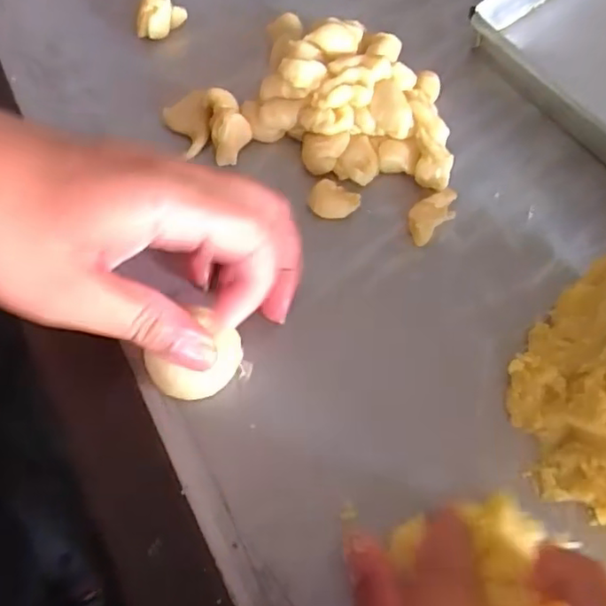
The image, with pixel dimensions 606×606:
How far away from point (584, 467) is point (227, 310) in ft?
0.526

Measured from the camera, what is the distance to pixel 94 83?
348 mm

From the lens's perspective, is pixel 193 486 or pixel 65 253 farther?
pixel 193 486

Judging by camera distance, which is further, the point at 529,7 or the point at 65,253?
the point at 529,7

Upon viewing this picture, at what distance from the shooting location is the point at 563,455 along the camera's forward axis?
25.9 cm

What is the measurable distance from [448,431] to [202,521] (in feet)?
0.366

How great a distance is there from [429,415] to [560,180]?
0.148m

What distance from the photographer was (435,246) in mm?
305

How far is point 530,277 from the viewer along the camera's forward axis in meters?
0.298

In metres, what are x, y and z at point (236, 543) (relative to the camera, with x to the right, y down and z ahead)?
(-0.026, 0.095, 0.241)

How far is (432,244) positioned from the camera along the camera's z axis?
305 millimetres

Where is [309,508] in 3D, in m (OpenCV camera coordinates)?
(0.003, 0.084, 0.250)

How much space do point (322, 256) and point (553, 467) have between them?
14.1cm

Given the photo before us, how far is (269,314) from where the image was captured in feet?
0.897

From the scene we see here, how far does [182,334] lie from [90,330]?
0.035 m

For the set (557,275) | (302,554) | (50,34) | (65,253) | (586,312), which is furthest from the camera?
(50,34)

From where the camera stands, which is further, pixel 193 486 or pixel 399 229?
pixel 399 229

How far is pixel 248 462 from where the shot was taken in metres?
0.255

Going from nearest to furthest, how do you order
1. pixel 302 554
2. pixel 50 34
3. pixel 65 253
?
pixel 65 253 → pixel 302 554 → pixel 50 34

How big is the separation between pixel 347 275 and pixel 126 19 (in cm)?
21.1

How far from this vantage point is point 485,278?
298 millimetres

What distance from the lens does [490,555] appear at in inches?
8.80

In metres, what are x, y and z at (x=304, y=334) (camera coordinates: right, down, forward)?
(0.001, 0.015, 0.284)
